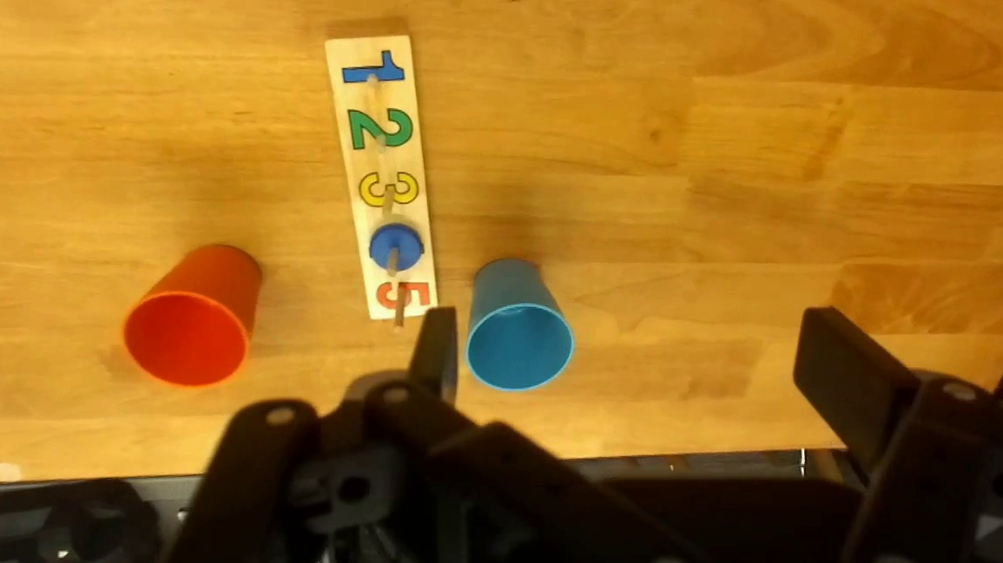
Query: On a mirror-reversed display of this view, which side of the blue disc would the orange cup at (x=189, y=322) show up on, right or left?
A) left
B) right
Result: B) right
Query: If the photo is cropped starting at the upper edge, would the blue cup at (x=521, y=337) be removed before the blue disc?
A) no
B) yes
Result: A) no
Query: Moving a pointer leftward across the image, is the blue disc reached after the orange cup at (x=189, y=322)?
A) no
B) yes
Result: A) no
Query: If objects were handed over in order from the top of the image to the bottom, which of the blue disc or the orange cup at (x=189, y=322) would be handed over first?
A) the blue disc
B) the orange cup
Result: A) the blue disc
